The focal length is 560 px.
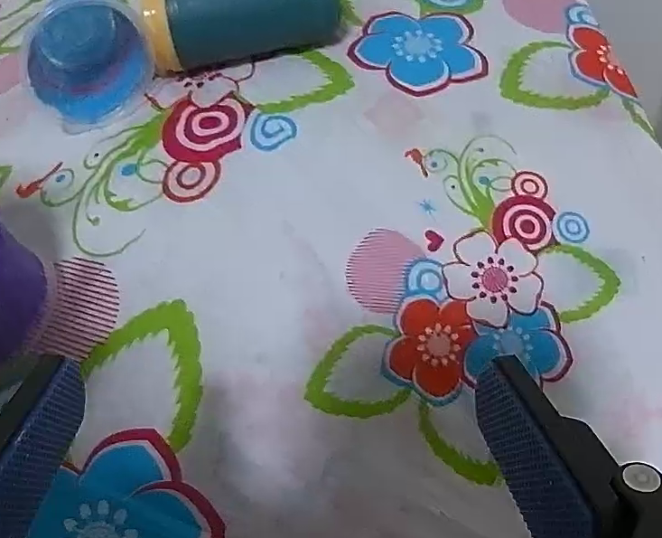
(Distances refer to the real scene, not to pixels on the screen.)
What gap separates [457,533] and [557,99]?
218 mm

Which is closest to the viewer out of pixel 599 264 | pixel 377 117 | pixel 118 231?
pixel 599 264

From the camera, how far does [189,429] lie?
7.50 inches

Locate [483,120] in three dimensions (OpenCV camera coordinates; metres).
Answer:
(0.077, -0.072, 0.263)

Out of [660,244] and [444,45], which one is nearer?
[660,244]

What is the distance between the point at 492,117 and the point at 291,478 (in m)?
0.19

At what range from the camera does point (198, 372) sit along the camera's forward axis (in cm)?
20.3

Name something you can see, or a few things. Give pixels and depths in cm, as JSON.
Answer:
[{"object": "flowered table", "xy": [373, 244], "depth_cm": 22.9}]

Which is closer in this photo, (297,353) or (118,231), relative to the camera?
(297,353)

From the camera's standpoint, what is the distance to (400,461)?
0.586ft

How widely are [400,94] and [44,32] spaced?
0.634 feet

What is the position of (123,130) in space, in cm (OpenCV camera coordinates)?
(-11.4, -7.5, 28.5)

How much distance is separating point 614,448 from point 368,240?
0.13 m

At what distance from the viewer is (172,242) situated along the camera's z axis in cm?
23.8

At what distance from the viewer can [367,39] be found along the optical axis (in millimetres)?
310

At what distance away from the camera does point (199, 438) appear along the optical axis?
18.8 cm

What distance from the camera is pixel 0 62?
1.155 feet

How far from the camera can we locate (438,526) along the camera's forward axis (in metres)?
0.17
